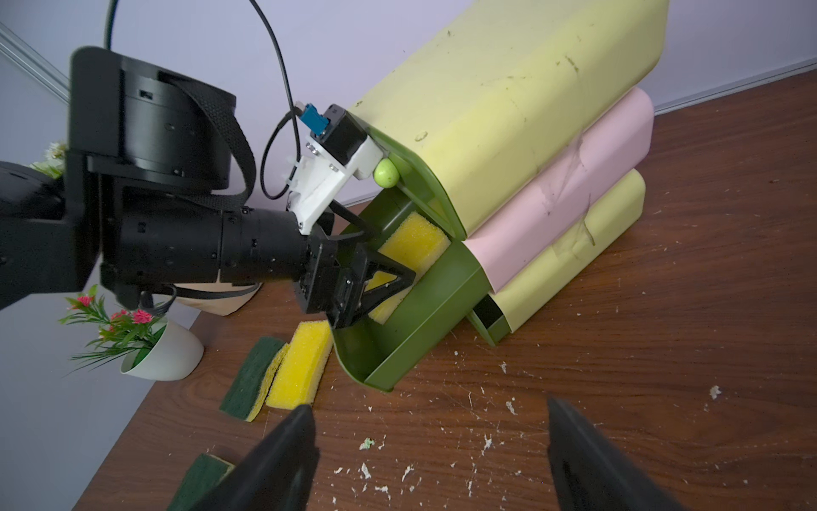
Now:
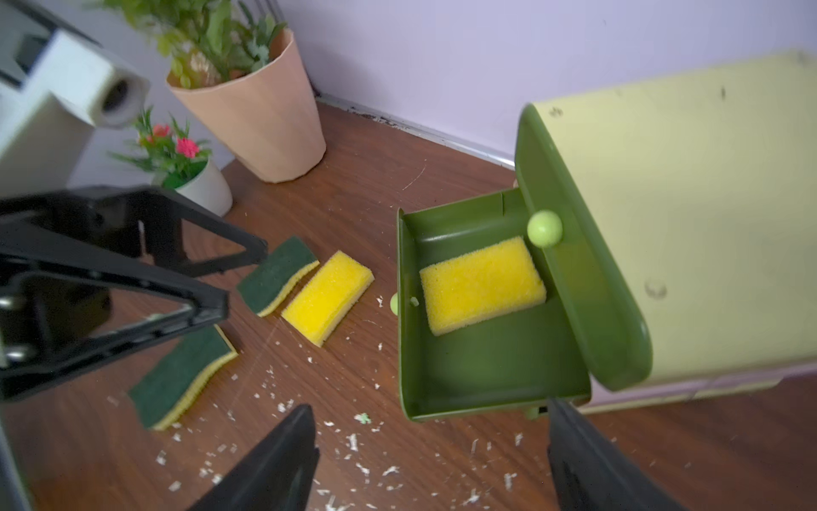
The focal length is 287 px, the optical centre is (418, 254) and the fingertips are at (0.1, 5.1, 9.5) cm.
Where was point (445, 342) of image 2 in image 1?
[390, 323]
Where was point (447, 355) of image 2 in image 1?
[396, 331]
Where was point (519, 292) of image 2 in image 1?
[429, 248]
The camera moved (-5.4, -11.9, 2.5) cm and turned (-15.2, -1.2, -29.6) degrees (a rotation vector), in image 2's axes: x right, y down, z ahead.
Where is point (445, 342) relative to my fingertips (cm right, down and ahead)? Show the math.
Same point in image 1: (390, 323)
Lens distortion: small
Corrected for the turn = (390, 323) rotated by (15.2, 1.2, 29.6) degrees = (386, 228)
Disparity in y = 228 - 342 = -114 px
Pixels from centre = 228 - 254 = -26 px
Depth = (focal length * move down - pixels from centre * move ahead) / disparity = (287 * (-11.9) - (-26) * 2.5) / (-114) = (-3415.3 - (-65)) / (-114) = -3350.3 / (-114) = 29.4 cm
Right of the camera ≈ 2.8 cm
Down from the camera ≈ 8.4 cm
Offset = (right, down, depth) - fingertips = (2.8, 8.4, 29.4) - (0.1, 5.1, 9.5) = (2.7, 3.3, 19.9) cm
Would closing now pinch that exact spot? no
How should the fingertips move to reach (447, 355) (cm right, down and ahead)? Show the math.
Same point in image 1: (396, 331)
Lens distortion: small
Corrected for the turn = (396, 331) rotated by (15.2, 1.2, 29.6) degrees = (387, 238)
Disparity in y = 238 - 355 = -117 px
Pixels from centre = 238 - 254 = -16 px
Depth = (focal length * move down - pixels from centre * move ahead) / disparity = (287 * (-11.9) - (-16) * 2.5) / (-117) = (-3415.3 - (-40)) / (-117) = -3375.3 / (-117) = 28.8 cm
Right of the camera ≈ 3.0 cm
Down from the camera ≈ 9.4 cm
Offset = (right, down, depth) - fingertips = (3.0, 9.4, 28.8) - (0.1, 5.1, 9.5) = (2.9, 4.3, 19.3) cm
Would closing now pinch that exact spot? no
